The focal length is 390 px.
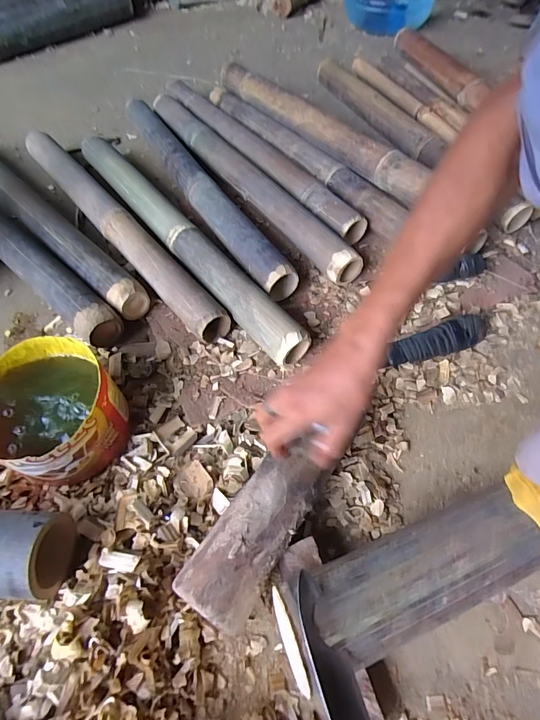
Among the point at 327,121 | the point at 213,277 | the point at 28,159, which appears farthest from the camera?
the point at 28,159

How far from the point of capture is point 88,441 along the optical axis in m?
0.422

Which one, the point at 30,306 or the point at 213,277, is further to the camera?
the point at 30,306

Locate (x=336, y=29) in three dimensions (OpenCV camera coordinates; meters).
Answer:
(0.197, -0.978, 1.158)

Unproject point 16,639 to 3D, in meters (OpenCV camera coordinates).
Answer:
(-0.244, 0.269, 0.377)

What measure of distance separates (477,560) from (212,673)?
0.862 ft

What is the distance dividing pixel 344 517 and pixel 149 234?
514mm

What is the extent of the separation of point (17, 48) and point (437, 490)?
1.593m

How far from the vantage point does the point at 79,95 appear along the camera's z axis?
98.4 centimetres

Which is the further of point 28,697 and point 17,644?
point 17,644

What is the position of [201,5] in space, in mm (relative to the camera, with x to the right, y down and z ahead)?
(-233, -1218, 1344)

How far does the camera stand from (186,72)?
1.104 m

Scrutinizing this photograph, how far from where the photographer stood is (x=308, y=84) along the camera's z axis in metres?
1.020

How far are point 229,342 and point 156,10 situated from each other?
147.0cm

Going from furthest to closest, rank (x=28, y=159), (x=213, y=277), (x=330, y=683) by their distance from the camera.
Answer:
1. (x=28, y=159)
2. (x=213, y=277)
3. (x=330, y=683)

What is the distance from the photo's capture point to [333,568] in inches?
13.47

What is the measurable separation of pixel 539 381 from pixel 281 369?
1.149ft

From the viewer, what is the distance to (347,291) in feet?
2.017

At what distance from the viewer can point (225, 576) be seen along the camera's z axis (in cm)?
35.0

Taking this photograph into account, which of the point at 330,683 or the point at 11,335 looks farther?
the point at 11,335

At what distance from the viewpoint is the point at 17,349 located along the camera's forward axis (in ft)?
1.519

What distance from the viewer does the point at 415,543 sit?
1.150 feet

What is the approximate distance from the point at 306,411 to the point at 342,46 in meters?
1.241
